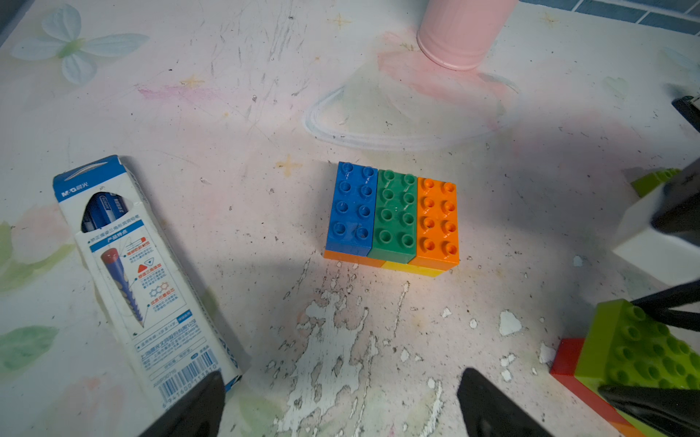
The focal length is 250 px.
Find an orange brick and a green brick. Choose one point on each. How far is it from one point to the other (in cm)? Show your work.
Orange brick: at (331, 255), depth ≈ 19.7 cm
Green brick: at (397, 187), depth ≈ 19.2 cm
Gap across the image ≈ 7.2 cm
Depth gap = 19.7 − 19.2 = 0.5 cm
Total distance = √(gap across the image² + depth gap²) = √(7.2² + 0.5²) = 7.2 cm
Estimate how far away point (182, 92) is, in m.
0.251
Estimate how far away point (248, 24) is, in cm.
29.8
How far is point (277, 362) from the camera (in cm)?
17.5
